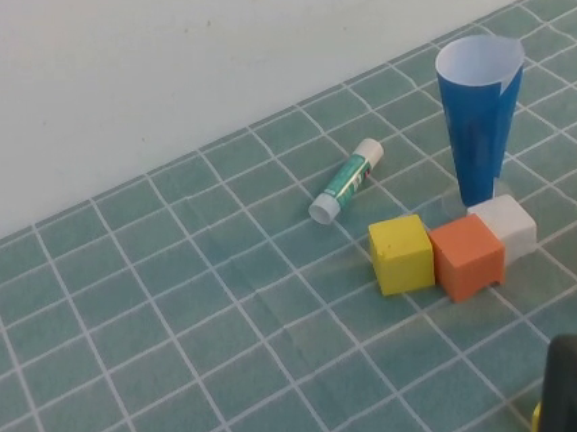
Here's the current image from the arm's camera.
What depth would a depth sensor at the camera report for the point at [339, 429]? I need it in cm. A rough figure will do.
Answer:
It's 48 cm away.
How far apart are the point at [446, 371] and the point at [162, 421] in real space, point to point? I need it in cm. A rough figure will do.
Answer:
Somewhere around 17 cm.
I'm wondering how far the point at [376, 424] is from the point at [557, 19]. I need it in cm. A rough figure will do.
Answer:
Around 46 cm.
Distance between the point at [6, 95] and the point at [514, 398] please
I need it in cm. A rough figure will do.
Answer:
Close to 39 cm.
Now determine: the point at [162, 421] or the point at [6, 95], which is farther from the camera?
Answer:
The point at [6, 95] is further.
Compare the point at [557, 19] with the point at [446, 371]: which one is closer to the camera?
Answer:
The nearer one is the point at [446, 371].
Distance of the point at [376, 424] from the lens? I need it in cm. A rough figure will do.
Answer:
About 48 cm from the camera.
